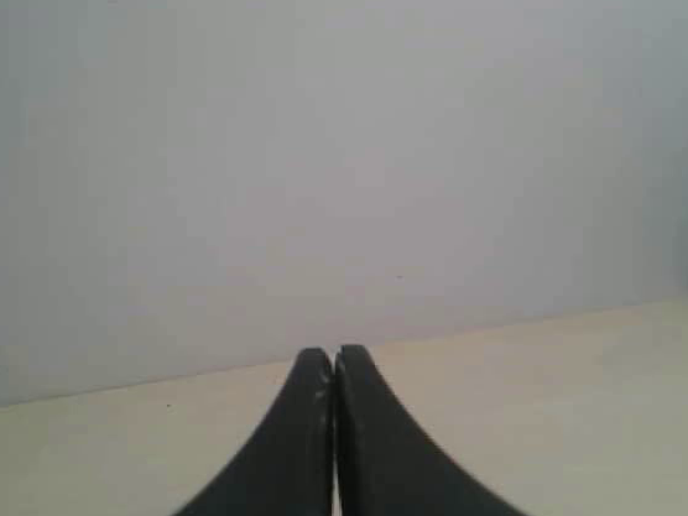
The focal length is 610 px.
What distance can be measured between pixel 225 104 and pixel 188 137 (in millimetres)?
53

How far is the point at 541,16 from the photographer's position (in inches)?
24.01

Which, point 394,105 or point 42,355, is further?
point 42,355

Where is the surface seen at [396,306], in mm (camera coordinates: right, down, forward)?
(60, 55, 702)

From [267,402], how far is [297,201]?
0.693ft

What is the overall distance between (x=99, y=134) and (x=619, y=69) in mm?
540

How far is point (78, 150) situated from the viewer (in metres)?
0.623

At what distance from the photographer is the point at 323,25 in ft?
1.967

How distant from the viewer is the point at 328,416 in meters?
0.096

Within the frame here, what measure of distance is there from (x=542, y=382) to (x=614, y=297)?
18.8 cm

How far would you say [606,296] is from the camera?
716 millimetres

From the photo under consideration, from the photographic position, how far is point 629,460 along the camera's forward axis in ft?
1.564

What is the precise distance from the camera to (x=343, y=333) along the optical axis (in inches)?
27.89

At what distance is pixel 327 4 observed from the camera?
1.946 feet

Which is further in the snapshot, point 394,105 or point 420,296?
point 420,296

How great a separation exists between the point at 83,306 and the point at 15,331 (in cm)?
8.1

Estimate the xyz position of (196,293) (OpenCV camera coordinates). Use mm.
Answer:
(-166, 40, 682)

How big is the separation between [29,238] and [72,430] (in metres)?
0.206

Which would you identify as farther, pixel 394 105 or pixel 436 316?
pixel 436 316

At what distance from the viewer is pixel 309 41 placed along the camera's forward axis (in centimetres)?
60.4

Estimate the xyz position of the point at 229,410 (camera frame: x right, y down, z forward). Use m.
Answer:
(-0.114, 0.151, 0.614)
